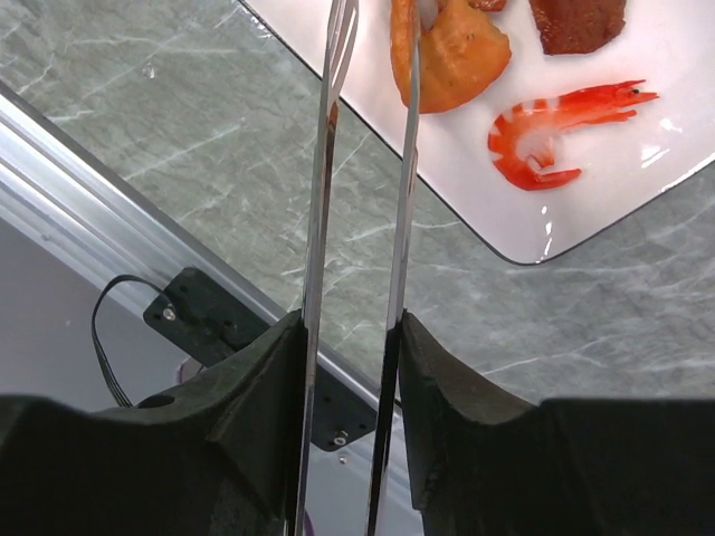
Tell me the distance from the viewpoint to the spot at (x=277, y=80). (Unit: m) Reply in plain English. In camera coordinates, the spot at (x=277, y=80) has a depth of 0.237 metres.
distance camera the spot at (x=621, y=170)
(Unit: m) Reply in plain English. From where the picture was taken, the spot at (x=621, y=170) is about 0.213 metres away.
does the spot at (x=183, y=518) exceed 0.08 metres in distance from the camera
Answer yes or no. no
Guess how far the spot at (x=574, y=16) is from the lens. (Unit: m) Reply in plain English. The z-distance from the camera to the spot at (x=574, y=16) is 0.181 metres.
